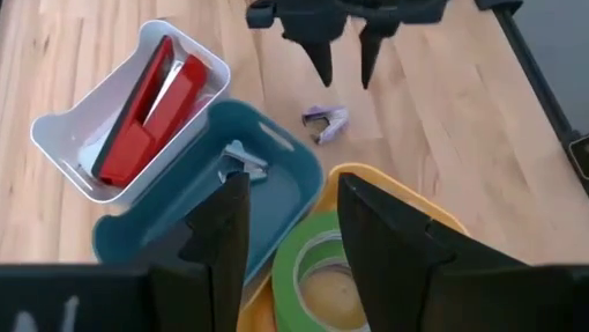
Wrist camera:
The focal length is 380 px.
Carrying the white bin seen at (65, 131) to the green tape roll means a horizontal move to the right in the frame.
As seen in the photo, from the gripper the red stapler is off to the left.
The red stapler is the target; the vertical direction the green tape roll needs to travel in the image is up.
